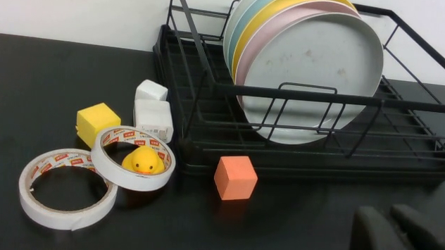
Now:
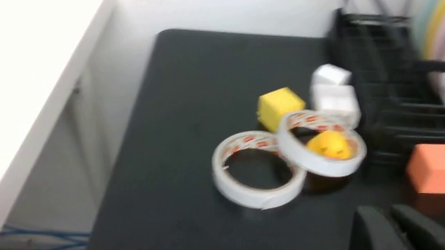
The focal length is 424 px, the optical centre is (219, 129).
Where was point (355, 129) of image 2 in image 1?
[169, 144]
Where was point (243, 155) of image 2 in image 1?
[56, 174]
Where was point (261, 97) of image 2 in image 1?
[79, 112]
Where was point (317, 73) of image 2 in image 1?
[139, 88]
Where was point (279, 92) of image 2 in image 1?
[96, 108]
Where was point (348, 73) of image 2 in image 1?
[166, 90]
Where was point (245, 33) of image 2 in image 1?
[70, 42]
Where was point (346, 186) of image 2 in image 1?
[158, 199]
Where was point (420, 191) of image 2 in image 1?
[223, 198]
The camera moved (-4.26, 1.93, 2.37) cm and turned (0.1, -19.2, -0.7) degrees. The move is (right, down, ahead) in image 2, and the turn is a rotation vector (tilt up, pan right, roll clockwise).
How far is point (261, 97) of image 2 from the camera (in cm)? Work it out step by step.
Match in image 1: (79, 112)
Lens distortion: small
With the camera's turn undone = (79, 112) rotated by (-0.1, 19.2, 0.7) degrees = (226, 113)
Shift in x = 226 − 261 = -35 px
Pixels from centre = 226 − 219 = 7 px
Depth = (focal length × move right − pixels from centre × move ahead) ÷ shift = (424 × (-4.26) − 7 × 2.37) ÷ (-35) = (-1806.24 − 16.59) ÷ (-35) = -1822.83 ÷ (-35) = 52.1 cm
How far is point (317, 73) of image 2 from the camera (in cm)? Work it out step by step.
Match in image 1: (139, 88)
Lens distortion: small
With the camera's turn undone = (139, 88) rotated by (-0.1, 19.2, 0.7) degrees = (283, 89)
Shift in x = 283 − 317 = -34 px
Pixels from centre = 283 − 219 = 64 px
Depth = (focal length × move right − pixels from centre × move ahead) ÷ shift = (424 × (-4.26) − 64 × 2.37) ÷ (-34) = (-1806.24 − 151.68) ÷ (-34) = -1957.92 ÷ (-34) = 57.6 cm
